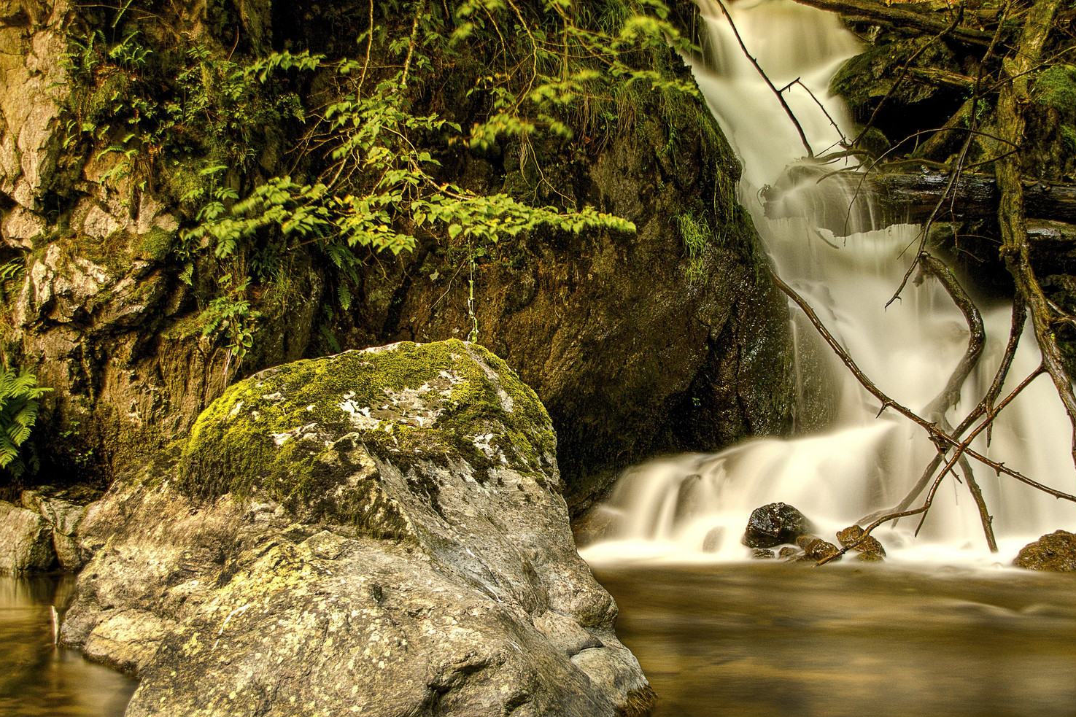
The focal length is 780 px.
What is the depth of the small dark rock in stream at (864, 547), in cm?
622.3
